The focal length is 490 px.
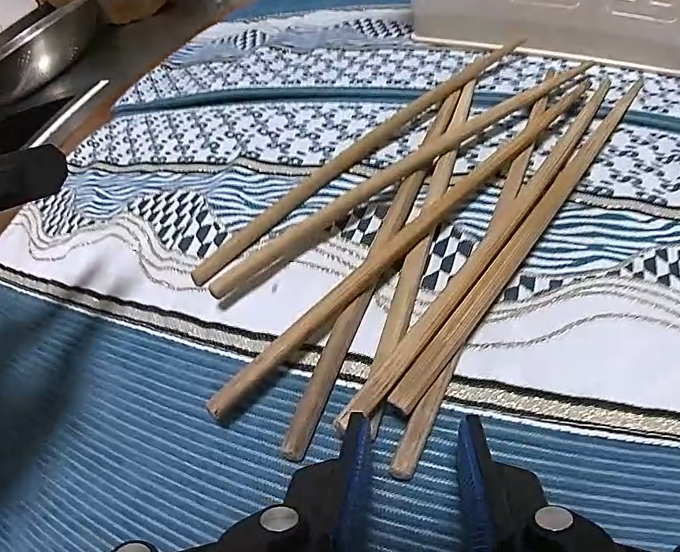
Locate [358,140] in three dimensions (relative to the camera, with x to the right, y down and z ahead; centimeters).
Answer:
(0.8, -6.6, 23.0)

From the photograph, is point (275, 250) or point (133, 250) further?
point (133, 250)

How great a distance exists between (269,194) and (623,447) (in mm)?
188

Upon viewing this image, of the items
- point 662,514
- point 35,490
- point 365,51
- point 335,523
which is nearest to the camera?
point 335,523

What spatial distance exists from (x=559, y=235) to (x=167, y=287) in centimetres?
16.7

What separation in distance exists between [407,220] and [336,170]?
0.048m

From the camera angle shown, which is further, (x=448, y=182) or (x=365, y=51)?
(x=365, y=51)

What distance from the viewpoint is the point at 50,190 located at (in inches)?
5.92

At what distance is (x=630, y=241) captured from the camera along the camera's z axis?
0.164 meters

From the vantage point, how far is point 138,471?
152 mm

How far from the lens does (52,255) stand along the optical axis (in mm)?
256

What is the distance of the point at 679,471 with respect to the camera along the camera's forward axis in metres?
0.106

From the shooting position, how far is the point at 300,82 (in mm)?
301

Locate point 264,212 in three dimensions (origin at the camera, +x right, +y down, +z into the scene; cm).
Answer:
(-3.4, -2.8, 21.4)

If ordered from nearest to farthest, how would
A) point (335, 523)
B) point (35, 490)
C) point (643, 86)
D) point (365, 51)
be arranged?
point (335, 523) < point (35, 490) < point (643, 86) < point (365, 51)

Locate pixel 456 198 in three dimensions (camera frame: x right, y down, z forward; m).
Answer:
(0.046, -0.031, 0.187)

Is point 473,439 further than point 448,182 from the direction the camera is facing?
No

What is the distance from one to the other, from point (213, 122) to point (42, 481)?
230mm

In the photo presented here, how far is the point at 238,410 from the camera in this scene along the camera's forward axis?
15.9 centimetres

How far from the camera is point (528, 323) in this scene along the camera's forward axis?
15.3 cm

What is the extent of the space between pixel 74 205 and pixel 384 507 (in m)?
0.267

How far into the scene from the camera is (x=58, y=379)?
19.1cm

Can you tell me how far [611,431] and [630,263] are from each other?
6.9 centimetres
